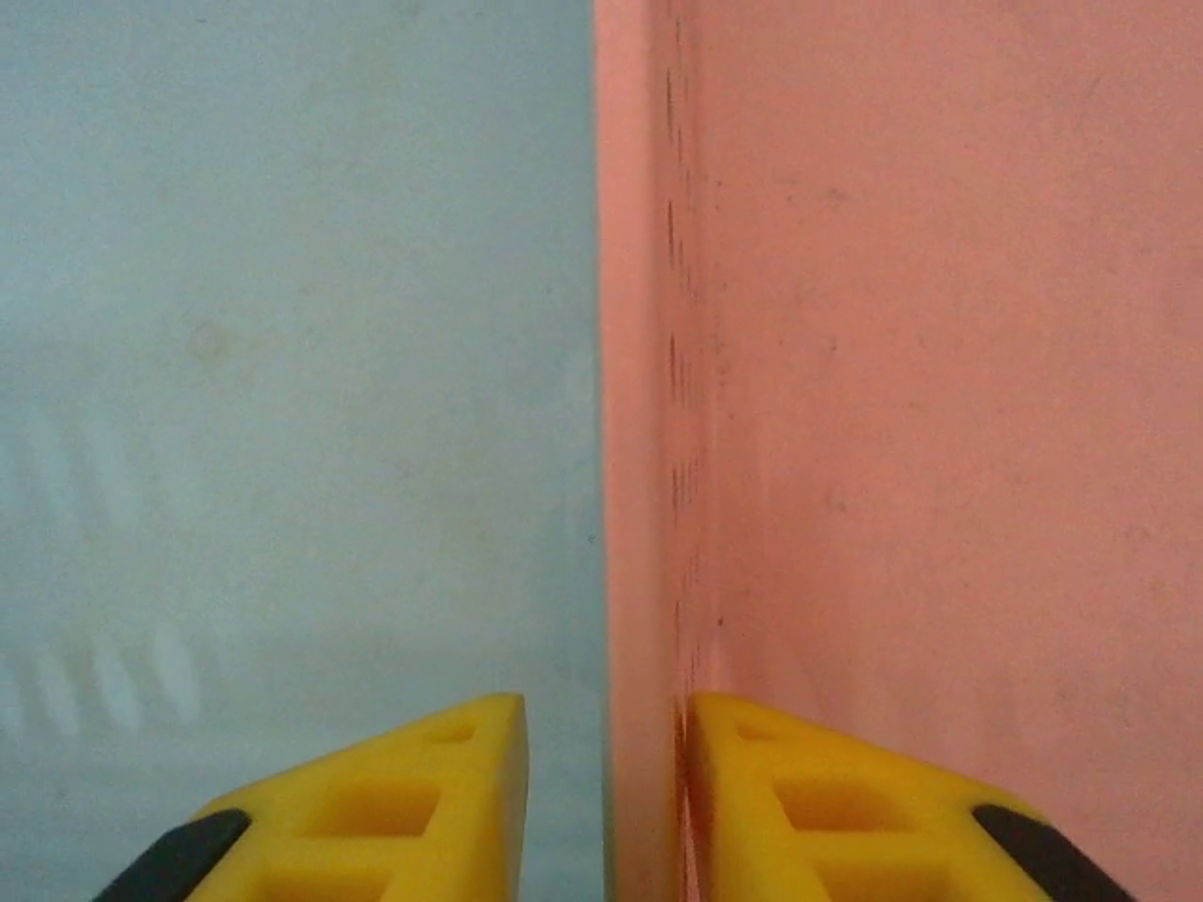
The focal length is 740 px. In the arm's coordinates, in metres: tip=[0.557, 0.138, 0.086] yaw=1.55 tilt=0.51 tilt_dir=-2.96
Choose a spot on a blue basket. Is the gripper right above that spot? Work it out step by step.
Blue basket: pixel (282, 378)
Where the gripper would land: (604, 732)
Error right in the image ≈ -0.078 m
Error up in the image ≈ 0.055 m
Image right, in the arm's axes = (cos(yaw), sin(yaw)) = (cos(1.55), sin(1.55)) = (0.021, 1.000)
Image up, in the arm's axes = (-sin(yaw), cos(yaw)) = (-1.000, 0.021)
Move = error right * image right + error up * image up = -0.078 * (0.021, 1.000) + 0.055 * (-1.000, 0.021) = (-0.057, -0.077) m
New position = tip + move = (0.557, 0.138) + (-0.057, -0.077) = (0.500, 0.061) m
Length of the move = sqrt((-0.057)^2 + (-0.077)^2) = 0.096 m
Lined up (within 0.02 m)? 0.096 >= 0.02, so no
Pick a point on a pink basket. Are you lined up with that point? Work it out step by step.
Pink basket: pixel (903, 378)
Where the gripper would land: (604, 732)
Error right in the image ≈ 0.053 m
Error up in the image ≈ 0.051 m
Image right, in the arm's axes = (cos(yaw), sin(yaw)) = (cos(1.55), sin(1.55)) = (0.021, 1.000)
Image up, in the arm's axes = (-sin(yaw), cos(yaw)) = (-1.000, 0.021)
Move = error right * image right + error up * image up = 0.053 * (0.021, 1.000) + 0.051 * (-1.000, 0.021) = (-0.050, 0.054) m
New position = tip + move = (0.557, 0.138) + (-0.050, 0.054) = (0.507, 0.192) m
Length of the move = sqrt((-0.050)^2 + 0.054^2) = 0.074 m
Lined up (within 0.02 m)? 0.074 >= 0.02, so no
